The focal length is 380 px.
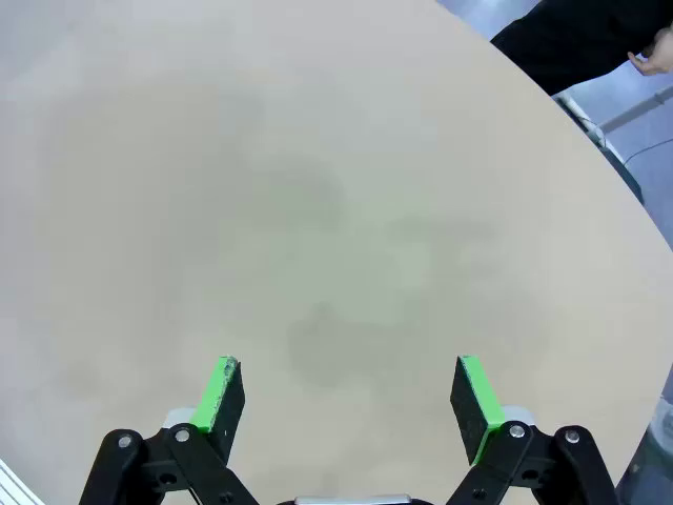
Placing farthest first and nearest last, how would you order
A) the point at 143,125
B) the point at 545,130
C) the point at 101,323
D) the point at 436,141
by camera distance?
the point at 545,130 → the point at 436,141 → the point at 143,125 → the point at 101,323

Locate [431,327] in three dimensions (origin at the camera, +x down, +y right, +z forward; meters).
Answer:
(0.050, 0.069, 0.272)

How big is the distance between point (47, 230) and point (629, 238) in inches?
21.27

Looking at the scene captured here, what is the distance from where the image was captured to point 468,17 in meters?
1.396

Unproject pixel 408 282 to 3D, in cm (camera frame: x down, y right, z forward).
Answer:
(1.7, 5.1, 27.3)

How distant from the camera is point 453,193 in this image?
0.945ft

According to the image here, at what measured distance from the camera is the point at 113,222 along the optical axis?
24.1 centimetres

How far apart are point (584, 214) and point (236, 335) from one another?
32.6 cm

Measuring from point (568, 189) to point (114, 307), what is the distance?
1.301 feet

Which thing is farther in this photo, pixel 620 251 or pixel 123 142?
pixel 620 251

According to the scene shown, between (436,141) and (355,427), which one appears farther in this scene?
(436,141)

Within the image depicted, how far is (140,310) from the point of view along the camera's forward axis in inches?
9.37

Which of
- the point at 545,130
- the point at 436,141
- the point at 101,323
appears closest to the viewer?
the point at 101,323

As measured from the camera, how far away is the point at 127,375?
231 mm

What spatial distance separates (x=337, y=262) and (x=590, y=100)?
2002mm

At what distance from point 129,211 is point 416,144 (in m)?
0.224

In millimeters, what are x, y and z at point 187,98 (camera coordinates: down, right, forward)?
(-125, -117, 261)

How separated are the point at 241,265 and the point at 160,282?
0.059 m

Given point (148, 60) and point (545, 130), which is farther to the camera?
point (545, 130)

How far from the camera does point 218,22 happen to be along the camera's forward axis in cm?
27.3

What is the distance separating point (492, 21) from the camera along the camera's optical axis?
1.421 metres

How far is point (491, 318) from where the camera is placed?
0.281 m

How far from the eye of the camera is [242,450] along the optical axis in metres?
0.239
